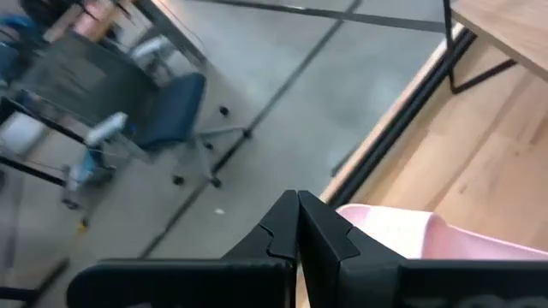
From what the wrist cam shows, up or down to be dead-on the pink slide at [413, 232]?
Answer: Down
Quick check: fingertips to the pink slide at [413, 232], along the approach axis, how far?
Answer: 14.9 cm
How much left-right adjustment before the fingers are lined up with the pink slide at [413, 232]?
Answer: Right 13.4 cm
